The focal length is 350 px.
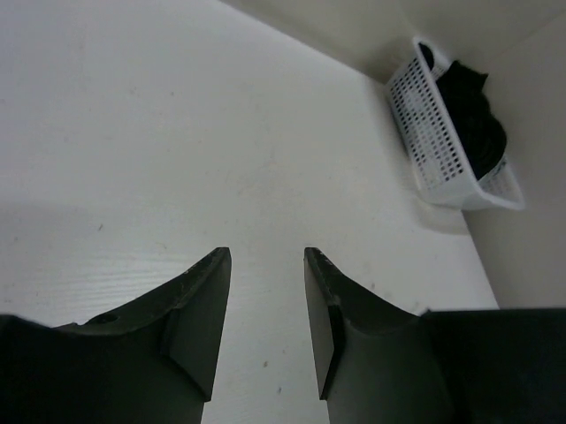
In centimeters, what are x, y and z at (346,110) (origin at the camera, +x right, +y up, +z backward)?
(12.0, 18.2, -59.0)

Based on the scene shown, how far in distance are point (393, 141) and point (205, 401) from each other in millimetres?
639

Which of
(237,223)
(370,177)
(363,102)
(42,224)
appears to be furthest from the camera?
(363,102)

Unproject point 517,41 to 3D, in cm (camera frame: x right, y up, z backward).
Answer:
(50.4, 36.6, -71.3)

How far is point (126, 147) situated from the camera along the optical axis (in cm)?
31.6

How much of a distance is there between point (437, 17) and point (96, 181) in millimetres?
655

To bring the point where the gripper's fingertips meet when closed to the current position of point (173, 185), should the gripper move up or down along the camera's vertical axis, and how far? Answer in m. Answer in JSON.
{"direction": "up", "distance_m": 0.046}

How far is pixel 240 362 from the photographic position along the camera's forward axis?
30.4 centimetres

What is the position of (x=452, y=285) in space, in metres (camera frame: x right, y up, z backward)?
(0.301, -0.118, -0.586)

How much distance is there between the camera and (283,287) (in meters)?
0.365

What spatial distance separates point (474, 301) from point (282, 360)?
45.2cm

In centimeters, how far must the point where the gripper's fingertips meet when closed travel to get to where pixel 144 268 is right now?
17.3

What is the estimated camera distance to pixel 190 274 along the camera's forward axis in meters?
0.109

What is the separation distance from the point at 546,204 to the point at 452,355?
0.812m

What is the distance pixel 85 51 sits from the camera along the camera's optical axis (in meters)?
0.327

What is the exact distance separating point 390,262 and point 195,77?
1.187ft

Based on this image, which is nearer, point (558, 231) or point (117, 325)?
point (117, 325)

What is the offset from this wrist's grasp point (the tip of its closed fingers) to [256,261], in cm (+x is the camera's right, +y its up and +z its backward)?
(-1.5, -3.0, -20.7)

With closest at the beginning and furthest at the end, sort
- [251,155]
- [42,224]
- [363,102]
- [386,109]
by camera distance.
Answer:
1. [42,224]
2. [251,155]
3. [363,102]
4. [386,109]

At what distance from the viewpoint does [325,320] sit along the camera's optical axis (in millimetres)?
80

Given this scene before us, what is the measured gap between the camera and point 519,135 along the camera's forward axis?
70.7 centimetres

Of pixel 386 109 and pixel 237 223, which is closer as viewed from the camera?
pixel 237 223

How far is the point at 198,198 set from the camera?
342 millimetres

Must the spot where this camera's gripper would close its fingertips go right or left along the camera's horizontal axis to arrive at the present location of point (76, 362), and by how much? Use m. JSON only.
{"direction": "left", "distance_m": 0.021}

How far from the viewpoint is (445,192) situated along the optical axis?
60.0cm

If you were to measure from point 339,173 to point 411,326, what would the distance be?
479 mm
